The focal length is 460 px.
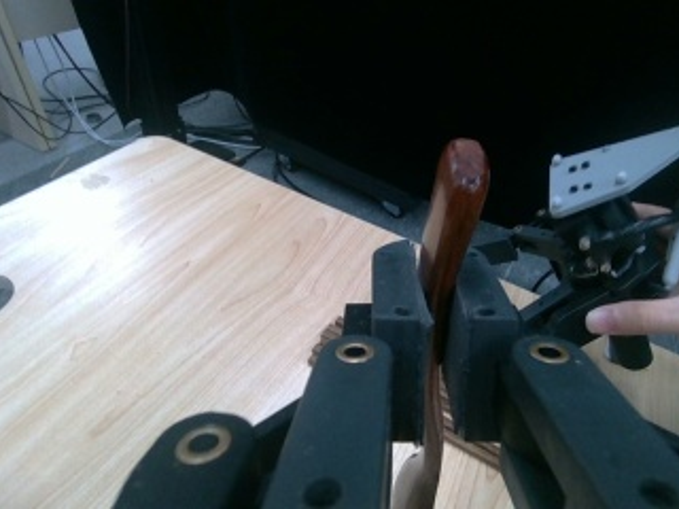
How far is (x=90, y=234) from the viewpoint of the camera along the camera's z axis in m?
0.418

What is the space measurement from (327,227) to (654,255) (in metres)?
0.278

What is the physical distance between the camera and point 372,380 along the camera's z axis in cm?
6.5

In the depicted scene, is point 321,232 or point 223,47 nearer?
point 321,232

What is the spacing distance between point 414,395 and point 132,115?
1.515 meters

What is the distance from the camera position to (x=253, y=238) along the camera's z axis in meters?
0.428

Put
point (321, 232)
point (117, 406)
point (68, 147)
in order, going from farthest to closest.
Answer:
point (68, 147)
point (321, 232)
point (117, 406)

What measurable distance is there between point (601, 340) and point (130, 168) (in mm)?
478

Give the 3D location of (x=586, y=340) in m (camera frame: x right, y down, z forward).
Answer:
(0.150, 0.052, 0.267)

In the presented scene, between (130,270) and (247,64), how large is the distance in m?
1.166

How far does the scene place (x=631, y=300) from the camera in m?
0.251

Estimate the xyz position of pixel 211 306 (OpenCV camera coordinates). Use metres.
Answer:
(-0.099, 0.041, 0.368)

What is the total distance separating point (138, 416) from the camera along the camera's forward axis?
0.301m

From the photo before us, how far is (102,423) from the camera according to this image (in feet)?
0.974

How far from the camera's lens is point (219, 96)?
173.5 centimetres

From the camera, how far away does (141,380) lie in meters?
0.318

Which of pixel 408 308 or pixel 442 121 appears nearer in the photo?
pixel 408 308
